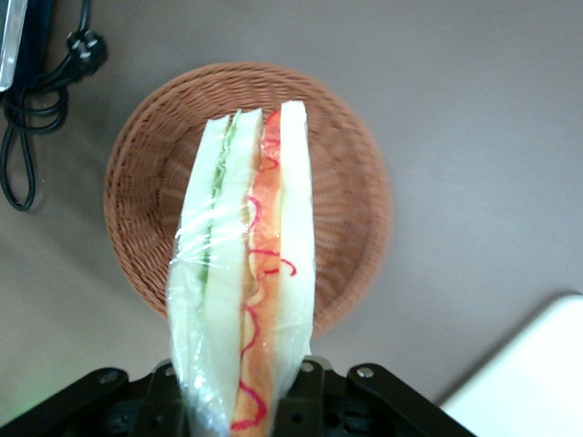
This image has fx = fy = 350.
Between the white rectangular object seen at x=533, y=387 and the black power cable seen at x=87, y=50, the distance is 63cm.
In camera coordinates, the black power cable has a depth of 37cm.
